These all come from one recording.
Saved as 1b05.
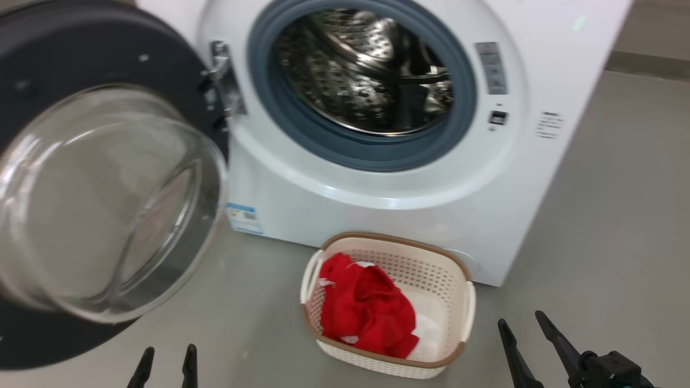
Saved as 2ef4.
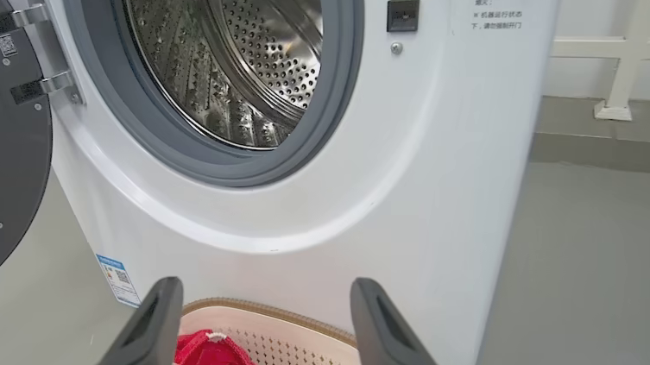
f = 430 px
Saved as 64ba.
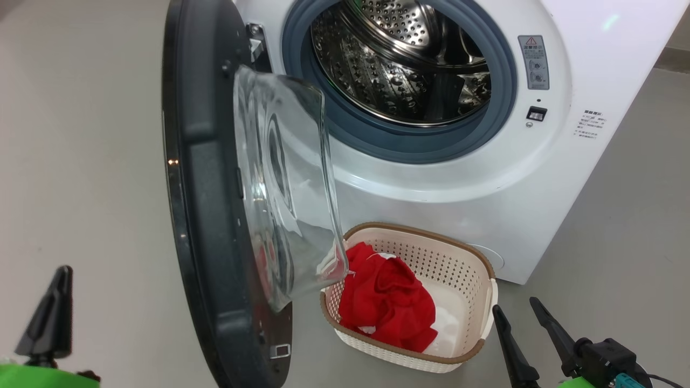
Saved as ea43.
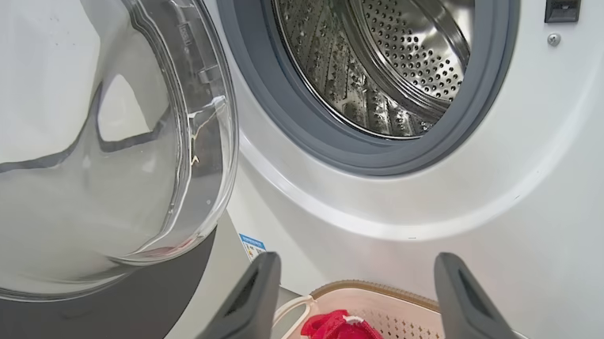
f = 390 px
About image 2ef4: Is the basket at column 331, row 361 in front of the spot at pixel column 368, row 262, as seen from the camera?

no

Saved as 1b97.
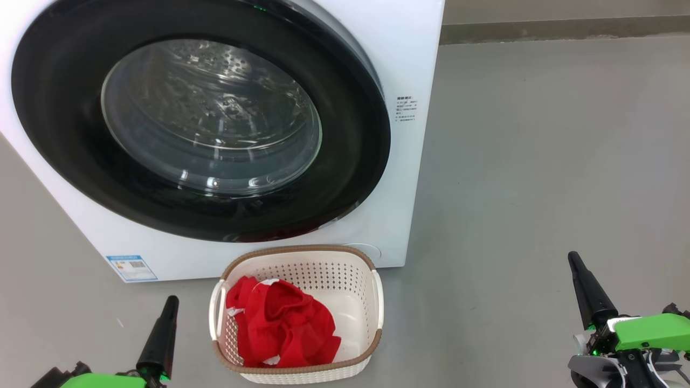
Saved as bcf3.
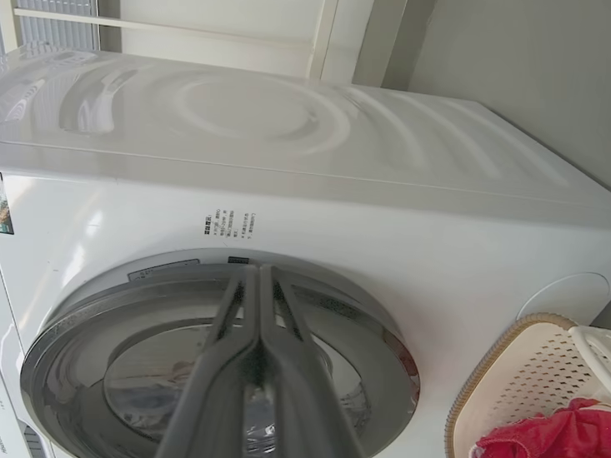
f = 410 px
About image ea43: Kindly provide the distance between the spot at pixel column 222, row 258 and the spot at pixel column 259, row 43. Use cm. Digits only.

52.8

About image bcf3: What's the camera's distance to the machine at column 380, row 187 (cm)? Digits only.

43.6

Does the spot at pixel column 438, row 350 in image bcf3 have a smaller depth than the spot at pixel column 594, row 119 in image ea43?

no

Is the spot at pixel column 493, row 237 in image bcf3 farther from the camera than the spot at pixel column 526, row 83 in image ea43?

yes

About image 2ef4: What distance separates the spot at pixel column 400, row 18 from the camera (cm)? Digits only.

35.1

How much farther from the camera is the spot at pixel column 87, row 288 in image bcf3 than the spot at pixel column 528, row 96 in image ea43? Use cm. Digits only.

8.2

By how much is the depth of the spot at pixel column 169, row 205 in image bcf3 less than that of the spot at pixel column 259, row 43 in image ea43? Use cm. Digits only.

16.3

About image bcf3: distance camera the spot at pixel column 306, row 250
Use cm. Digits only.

41.9

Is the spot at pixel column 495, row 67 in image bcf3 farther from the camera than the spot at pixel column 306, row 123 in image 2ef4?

yes

